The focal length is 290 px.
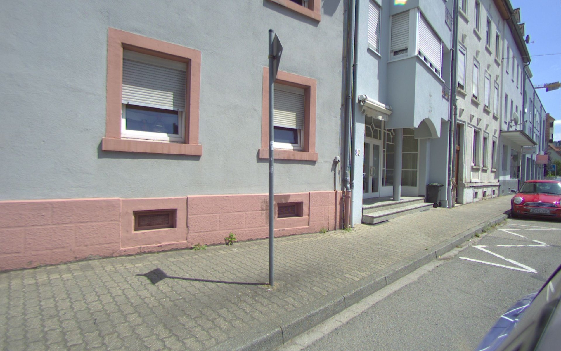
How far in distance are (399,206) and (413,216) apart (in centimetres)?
61

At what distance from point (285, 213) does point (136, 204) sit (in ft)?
9.53

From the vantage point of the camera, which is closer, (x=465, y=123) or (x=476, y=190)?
(x=465, y=123)

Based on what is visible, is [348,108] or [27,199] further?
[348,108]

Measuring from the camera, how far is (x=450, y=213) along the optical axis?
9643 mm

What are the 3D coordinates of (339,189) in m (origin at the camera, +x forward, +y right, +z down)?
(6.75, 1.45, 0.40)

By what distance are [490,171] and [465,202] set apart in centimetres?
541

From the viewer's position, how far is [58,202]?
3874mm

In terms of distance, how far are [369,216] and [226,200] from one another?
4083 mm

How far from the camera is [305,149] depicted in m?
6.41

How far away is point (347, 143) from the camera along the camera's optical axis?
6.83 meters

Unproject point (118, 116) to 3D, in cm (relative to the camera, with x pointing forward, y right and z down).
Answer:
(432, -236, -79)

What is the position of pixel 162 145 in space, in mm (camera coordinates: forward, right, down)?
(4648, -1825, -405)

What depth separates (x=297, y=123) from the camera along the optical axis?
6.36 meters

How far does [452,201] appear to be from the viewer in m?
11.8

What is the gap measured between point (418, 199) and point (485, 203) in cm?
579

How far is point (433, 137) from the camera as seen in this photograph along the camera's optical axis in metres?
12.2

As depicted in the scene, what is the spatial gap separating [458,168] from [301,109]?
10599 millimetres

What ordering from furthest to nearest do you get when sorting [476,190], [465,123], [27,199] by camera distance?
[476,190] > [465,123] > [27,199]

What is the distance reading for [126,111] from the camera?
4598 millimetres

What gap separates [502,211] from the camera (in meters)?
10.9

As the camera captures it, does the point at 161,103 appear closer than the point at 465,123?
Yes

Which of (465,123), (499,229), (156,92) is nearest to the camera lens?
(156,92)
